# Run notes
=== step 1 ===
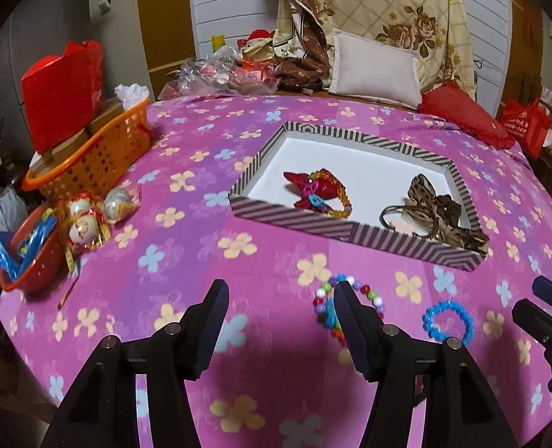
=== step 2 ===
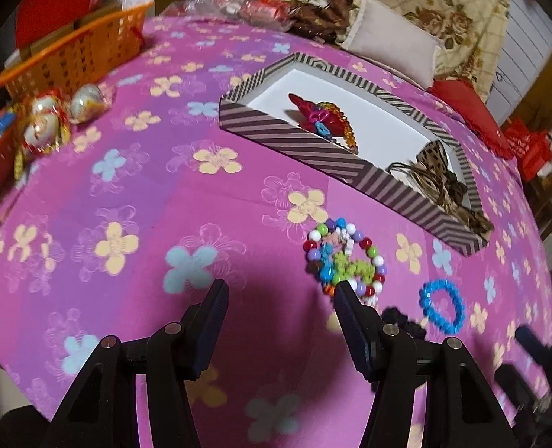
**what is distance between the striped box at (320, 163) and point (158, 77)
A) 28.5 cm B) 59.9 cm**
A) 28.5 cm

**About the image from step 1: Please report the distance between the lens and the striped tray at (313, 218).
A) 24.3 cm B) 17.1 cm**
A) 24.3 cm

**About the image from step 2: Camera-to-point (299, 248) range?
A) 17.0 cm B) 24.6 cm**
A) 17.0 cm

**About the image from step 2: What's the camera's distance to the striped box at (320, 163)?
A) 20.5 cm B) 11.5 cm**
A) 20.5 cm

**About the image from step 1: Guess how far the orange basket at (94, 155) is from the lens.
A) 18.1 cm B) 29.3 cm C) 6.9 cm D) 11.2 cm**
B) 29.3 cm

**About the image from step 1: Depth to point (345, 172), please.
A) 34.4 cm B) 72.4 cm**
A) 34.4 cm

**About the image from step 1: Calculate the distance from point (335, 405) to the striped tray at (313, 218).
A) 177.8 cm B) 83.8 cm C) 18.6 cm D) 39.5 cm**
C) 18.6 cm

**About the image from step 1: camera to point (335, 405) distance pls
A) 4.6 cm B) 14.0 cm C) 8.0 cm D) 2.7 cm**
B) 14.0 cm

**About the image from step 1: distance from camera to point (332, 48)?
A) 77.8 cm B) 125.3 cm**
A) 77.8 cm

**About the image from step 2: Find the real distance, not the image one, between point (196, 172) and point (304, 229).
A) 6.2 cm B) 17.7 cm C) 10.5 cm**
C) 10.5 cm

